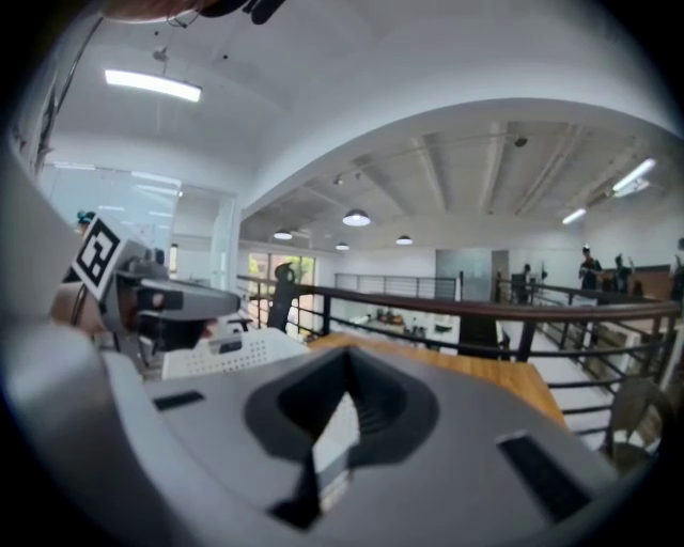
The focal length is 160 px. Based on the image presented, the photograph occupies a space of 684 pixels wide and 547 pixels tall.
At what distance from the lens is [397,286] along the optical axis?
21.353ft

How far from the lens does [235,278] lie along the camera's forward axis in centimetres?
234.5

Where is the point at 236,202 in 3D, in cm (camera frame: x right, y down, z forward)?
(-186.9, -113.5, 229.7)

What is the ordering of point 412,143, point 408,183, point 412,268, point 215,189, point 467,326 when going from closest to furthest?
point 215,189, point 412,143, point 467,326, point 408,183, point 412,268

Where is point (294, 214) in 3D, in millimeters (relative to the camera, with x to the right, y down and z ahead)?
(-2077, -2187, 6016)

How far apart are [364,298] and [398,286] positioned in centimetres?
586.5

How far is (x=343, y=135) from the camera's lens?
1.100 metres

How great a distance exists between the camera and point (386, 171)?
3.667 m

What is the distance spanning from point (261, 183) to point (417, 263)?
577.2cm

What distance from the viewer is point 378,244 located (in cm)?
679.6

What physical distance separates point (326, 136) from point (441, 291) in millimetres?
6172

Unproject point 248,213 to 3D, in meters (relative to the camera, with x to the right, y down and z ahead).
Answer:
(-1.770, -1.010, 2.539)

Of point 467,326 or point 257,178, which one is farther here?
point 467,326

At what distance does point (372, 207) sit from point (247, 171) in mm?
4201

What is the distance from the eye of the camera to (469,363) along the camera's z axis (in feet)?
1.642

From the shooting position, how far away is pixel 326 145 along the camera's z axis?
3.983 feet

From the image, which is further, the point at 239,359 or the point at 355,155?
the point at 355,155

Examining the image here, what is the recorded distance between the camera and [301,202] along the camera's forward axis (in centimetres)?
513.3

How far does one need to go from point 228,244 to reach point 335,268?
19.730 feet

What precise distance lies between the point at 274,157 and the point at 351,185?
266.8cm

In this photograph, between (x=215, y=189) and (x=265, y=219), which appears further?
(x=265, y=219)

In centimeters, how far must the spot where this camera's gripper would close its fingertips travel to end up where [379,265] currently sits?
687.7

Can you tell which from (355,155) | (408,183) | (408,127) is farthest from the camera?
(408,183)

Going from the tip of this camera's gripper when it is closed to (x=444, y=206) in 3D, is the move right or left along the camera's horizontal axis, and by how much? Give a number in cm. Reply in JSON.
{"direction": "right", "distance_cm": 347.6}

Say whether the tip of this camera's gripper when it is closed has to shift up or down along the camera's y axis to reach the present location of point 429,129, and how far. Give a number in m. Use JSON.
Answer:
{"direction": "up", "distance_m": 1.022}

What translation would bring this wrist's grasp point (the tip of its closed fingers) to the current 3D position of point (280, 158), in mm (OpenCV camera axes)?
(-870, -1520, 1684)

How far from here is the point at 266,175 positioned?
1989 millimetres
